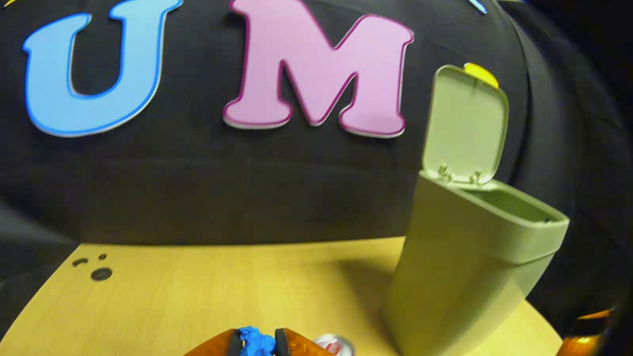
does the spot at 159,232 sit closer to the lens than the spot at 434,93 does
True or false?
false
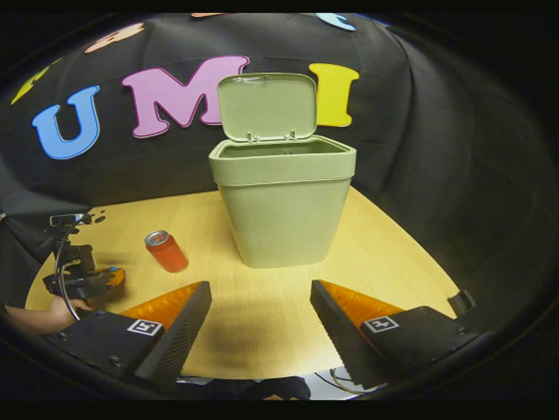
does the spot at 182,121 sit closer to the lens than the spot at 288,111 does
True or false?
false
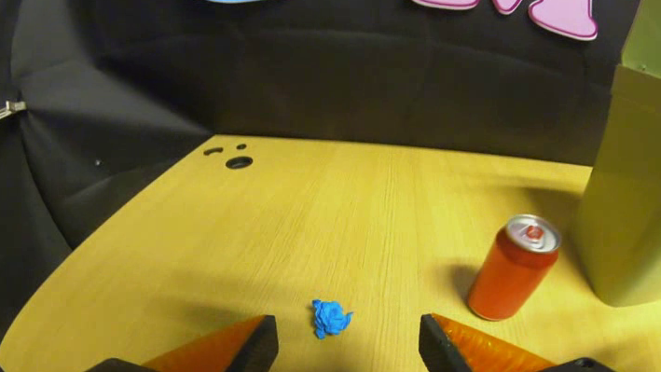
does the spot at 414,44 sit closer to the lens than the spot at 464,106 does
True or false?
true
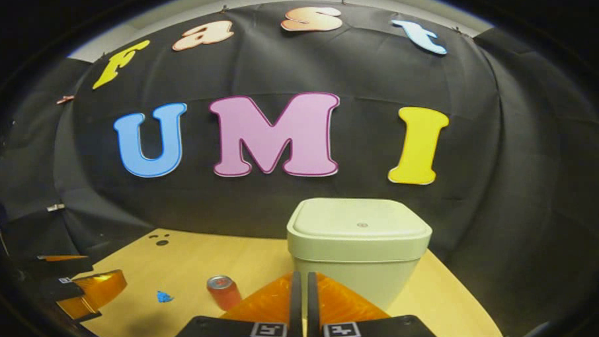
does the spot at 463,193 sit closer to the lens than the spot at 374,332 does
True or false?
false
